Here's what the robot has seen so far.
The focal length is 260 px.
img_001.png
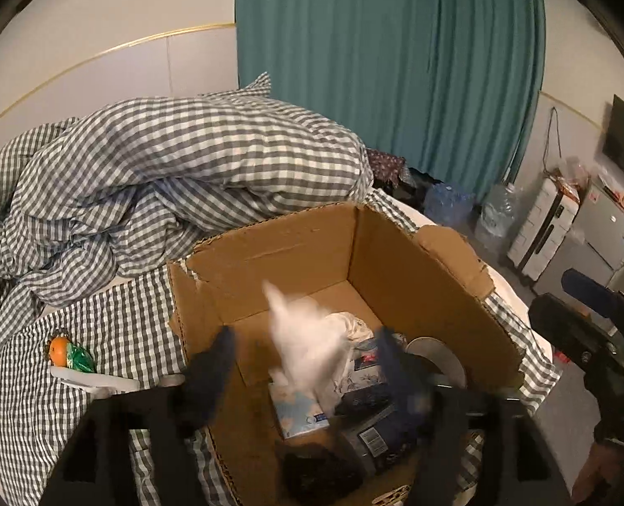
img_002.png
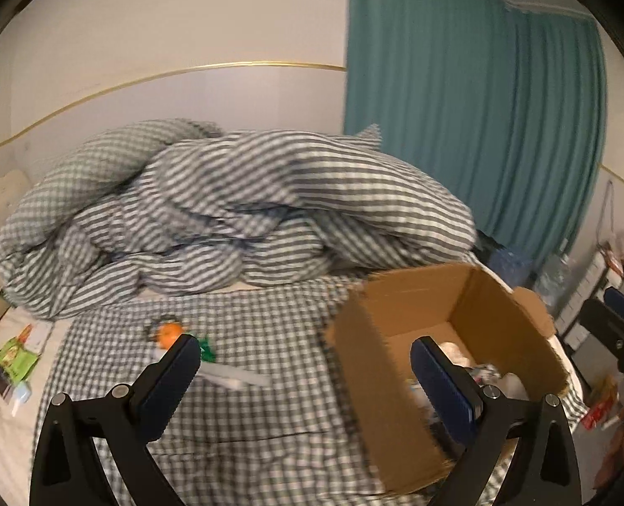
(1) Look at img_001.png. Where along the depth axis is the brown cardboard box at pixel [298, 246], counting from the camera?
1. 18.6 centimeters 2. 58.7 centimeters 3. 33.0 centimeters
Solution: 3
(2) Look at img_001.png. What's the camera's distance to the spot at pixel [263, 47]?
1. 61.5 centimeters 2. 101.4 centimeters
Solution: 2
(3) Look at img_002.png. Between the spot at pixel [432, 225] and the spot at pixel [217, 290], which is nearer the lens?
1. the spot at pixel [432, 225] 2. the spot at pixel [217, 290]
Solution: 1
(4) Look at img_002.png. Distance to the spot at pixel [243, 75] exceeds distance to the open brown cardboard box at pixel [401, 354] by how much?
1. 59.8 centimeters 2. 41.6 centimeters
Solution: 1
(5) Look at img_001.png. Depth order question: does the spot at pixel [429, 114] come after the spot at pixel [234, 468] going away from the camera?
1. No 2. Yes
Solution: 2
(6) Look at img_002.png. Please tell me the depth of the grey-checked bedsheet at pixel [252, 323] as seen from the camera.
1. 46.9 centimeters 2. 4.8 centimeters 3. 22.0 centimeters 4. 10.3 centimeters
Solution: 1
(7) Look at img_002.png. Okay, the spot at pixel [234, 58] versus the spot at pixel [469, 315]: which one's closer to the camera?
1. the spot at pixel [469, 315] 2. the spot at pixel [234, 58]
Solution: 1
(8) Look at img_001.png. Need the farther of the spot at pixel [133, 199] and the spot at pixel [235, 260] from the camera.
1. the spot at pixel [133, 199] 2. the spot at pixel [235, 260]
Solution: 1
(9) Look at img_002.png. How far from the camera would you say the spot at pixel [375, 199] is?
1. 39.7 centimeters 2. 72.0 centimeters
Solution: 1
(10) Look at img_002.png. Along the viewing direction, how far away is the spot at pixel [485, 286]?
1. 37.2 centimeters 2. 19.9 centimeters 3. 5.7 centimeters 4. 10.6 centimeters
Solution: 1
